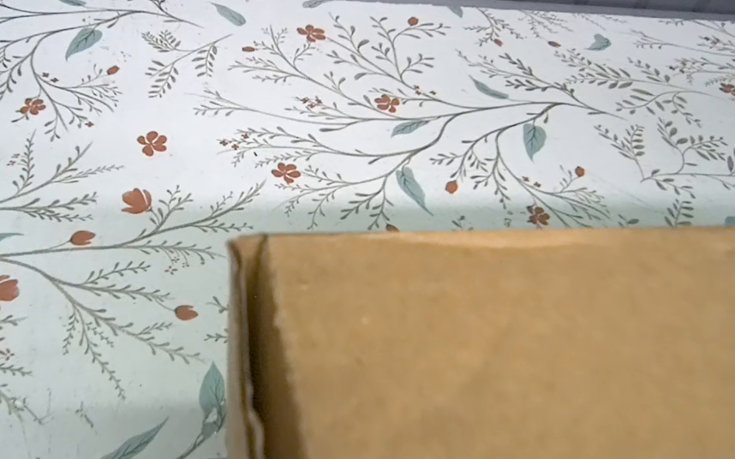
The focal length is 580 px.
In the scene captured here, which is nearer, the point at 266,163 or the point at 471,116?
the point at 266,163

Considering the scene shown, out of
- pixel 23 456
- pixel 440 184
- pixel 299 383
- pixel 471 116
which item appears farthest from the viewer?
pixel 471 116

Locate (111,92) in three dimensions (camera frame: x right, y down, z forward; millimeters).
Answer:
(-148, -74, 310)

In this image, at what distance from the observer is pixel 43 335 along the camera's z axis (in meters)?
0.218

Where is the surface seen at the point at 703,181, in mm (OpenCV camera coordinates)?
(194, -27, 390)

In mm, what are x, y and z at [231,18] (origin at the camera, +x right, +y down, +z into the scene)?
(-94, -133, 379)

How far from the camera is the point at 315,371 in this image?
0.237ft

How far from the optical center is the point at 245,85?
343mm

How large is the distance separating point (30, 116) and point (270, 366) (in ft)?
0.916

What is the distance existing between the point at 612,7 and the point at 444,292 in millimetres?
537

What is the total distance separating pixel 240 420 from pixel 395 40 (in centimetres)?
36.8

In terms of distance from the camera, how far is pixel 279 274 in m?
0.084

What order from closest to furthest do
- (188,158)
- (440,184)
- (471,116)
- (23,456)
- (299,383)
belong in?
(299,383) < (23,456) < (188,158) < (440,184) < (471,116)

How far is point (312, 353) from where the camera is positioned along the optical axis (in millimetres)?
74

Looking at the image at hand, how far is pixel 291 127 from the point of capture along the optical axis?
33.1cm

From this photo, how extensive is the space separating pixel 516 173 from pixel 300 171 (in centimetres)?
12.7

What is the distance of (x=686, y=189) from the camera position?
382 millimetres

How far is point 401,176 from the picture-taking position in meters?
0.329

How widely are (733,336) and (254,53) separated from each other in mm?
321

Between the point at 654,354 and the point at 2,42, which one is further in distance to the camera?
the point at 2,42

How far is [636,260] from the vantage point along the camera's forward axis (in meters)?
0.101

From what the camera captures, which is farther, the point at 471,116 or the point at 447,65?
the point at 447,65

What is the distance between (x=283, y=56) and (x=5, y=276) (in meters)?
0.213
